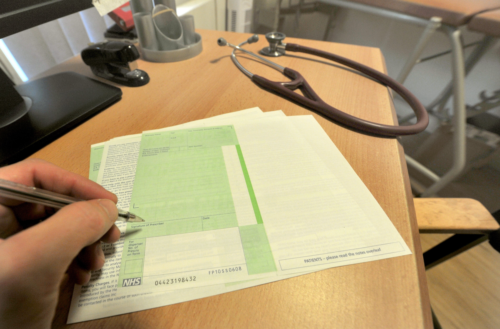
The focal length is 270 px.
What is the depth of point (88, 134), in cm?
33.8
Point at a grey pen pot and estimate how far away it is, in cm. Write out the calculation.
Location: (175, 53)
Edges: (142, 58), (202, 47)
Apparent size = sqrt((202 - 142)**2 + (58 - 47)**2) = 61 px
Actual size ~ 11.0 cm
Distance from the camera = focal length * actual size / apparent size = 270 * 11.0 / 61 = 48.7 cm
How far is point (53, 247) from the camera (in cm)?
18.5
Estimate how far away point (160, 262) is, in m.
0.229
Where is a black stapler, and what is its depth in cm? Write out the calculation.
Location: (115, 63)
Edges: (85, 48), (149, 78)
Apparent size = sqrt((149 - 85)**2 + (78 - 48)**2) = 71 px
Actual size ~ 10.8 cm
Distance from the camera = focal length * actual size / apparent size = 270 * 10.8 / 71 = 41.1 cm
